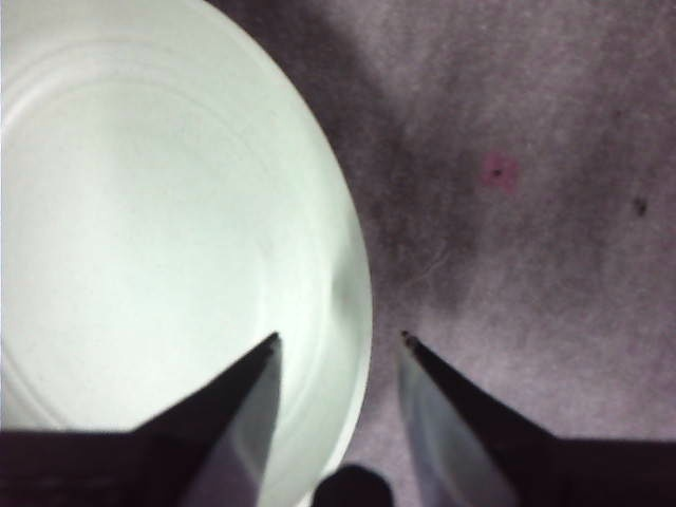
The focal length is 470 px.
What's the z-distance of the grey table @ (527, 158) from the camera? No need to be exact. about 14 centimeters
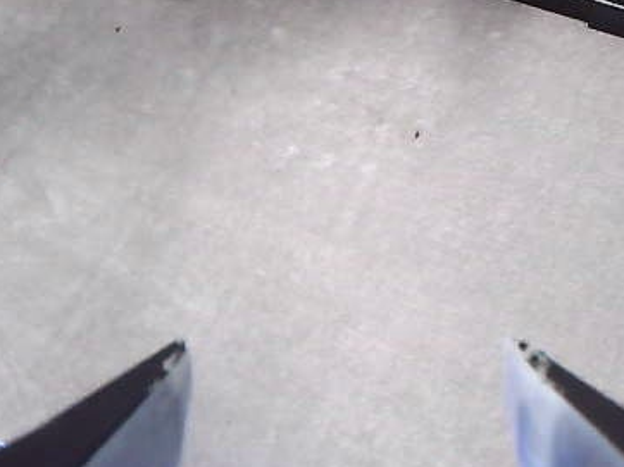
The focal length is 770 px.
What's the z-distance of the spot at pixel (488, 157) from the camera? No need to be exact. about 43 centimeters
